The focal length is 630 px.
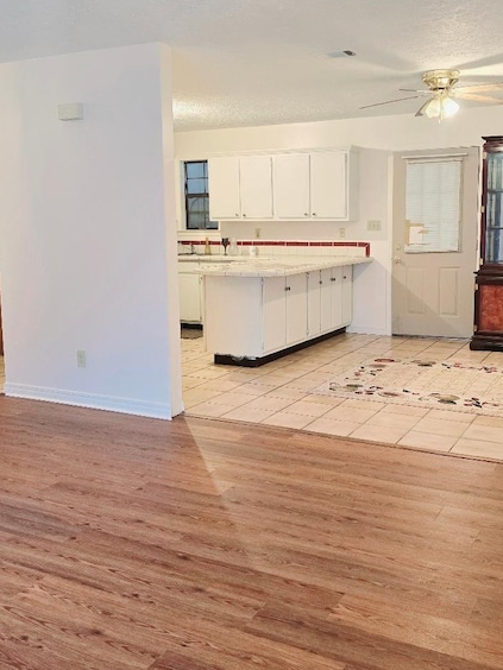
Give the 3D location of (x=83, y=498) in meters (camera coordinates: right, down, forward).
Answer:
(-0.81, 0.79, 3.19)

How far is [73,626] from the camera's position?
2189 millimetres

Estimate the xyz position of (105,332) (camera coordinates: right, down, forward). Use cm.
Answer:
(-103, -3, 458)

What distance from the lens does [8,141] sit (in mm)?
4763

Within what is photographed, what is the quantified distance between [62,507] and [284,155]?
513cm

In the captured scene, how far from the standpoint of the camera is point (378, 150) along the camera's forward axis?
6.95m

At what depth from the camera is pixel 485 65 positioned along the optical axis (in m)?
4.50

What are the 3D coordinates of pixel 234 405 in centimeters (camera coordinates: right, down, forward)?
(-11, 51, 462)

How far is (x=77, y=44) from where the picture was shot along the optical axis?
4.12m

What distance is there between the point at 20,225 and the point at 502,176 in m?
4.43

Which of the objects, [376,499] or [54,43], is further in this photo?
[54,43]

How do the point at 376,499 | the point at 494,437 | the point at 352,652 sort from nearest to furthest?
the point at 352,652 → the point at 376,499 → the point at 494,437

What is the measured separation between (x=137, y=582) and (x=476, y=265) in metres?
5.38

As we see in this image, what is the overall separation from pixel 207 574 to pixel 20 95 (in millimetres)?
3737

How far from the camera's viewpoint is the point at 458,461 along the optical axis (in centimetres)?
346

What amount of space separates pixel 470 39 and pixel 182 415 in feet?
10.2

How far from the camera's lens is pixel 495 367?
5582 mm

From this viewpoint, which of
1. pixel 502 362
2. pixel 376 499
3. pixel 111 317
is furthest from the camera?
pixel 502 362

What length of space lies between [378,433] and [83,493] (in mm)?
1777

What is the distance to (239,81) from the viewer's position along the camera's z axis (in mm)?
5110

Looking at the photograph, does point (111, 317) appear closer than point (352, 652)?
No

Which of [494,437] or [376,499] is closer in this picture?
[376,499]

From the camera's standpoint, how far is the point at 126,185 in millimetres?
4298
